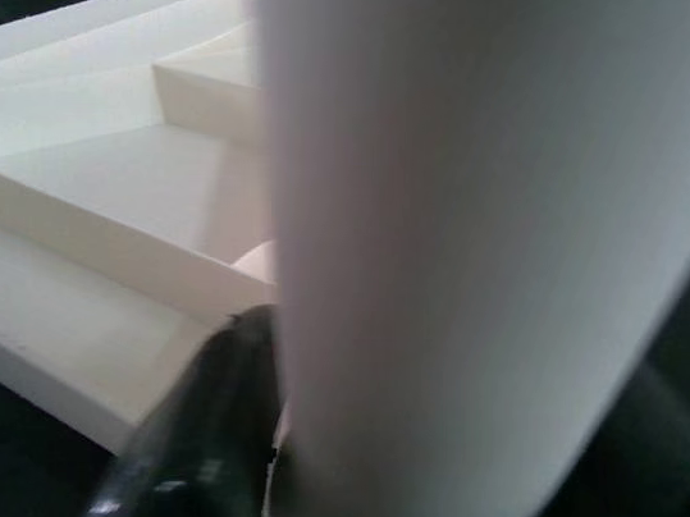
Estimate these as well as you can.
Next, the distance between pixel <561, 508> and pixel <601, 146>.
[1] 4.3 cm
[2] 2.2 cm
1
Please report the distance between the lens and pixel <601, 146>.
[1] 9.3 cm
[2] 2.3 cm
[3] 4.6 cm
3
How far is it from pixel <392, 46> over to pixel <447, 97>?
0.6 cm
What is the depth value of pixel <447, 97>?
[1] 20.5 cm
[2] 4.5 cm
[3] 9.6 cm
2
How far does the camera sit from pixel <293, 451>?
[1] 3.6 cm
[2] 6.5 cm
2
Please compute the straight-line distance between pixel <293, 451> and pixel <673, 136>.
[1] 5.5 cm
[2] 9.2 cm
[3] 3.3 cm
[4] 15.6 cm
1
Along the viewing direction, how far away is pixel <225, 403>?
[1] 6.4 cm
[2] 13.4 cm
1
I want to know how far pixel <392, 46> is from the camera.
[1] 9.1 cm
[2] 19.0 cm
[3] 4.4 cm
3
